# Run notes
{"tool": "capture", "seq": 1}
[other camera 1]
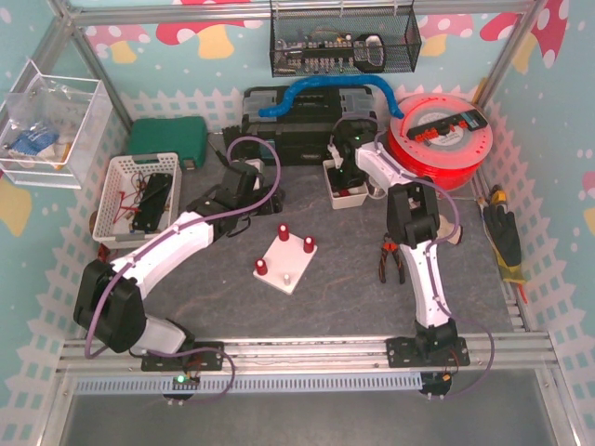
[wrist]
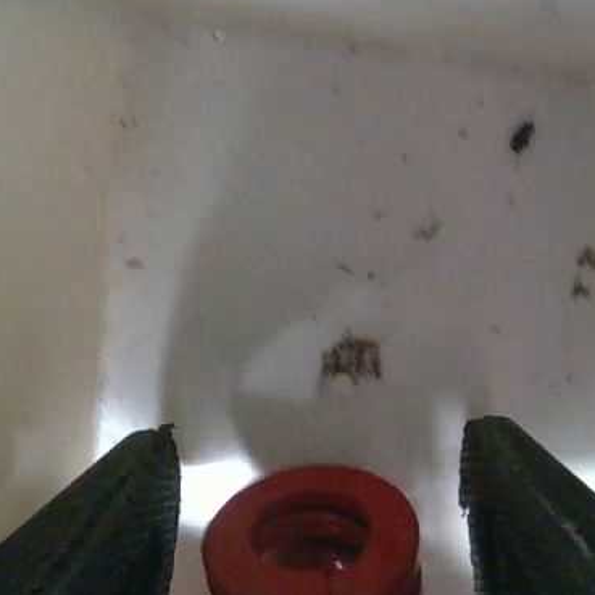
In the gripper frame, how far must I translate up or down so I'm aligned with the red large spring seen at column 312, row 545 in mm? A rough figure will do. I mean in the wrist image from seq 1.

13 mm down

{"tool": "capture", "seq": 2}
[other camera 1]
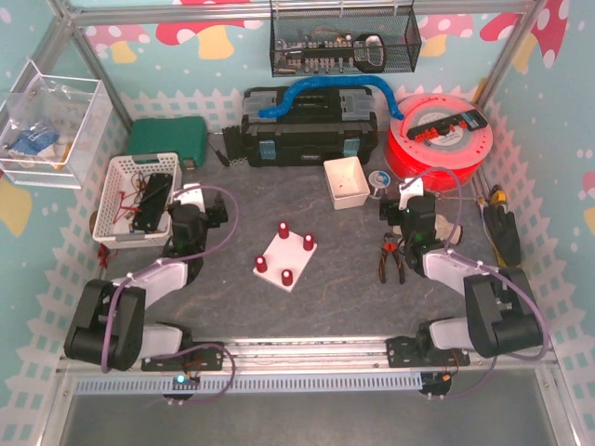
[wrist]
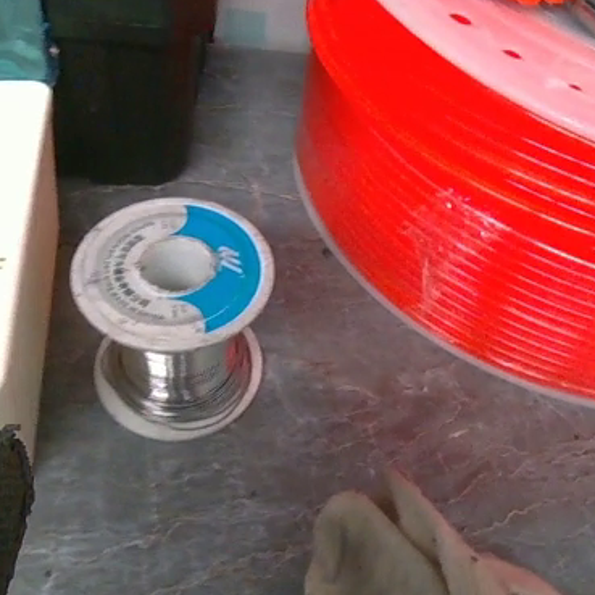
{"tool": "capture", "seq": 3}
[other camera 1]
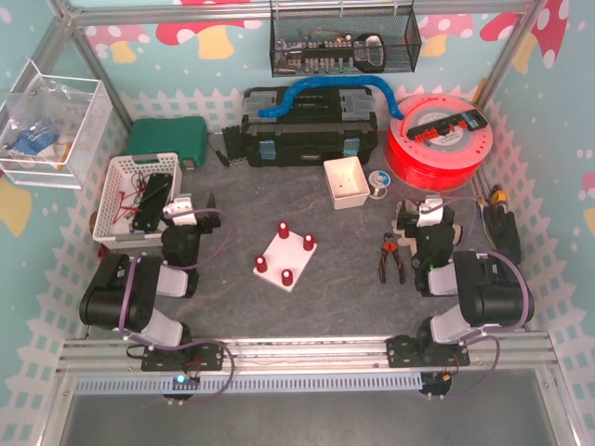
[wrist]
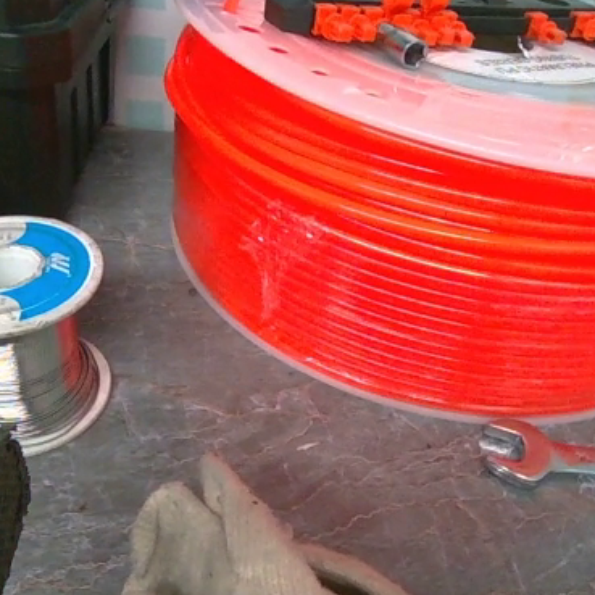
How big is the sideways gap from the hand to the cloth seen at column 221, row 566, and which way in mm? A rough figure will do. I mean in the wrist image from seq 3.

19 mm to the left

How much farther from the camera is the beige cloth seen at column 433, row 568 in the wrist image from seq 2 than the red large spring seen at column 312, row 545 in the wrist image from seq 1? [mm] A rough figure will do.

63 mm

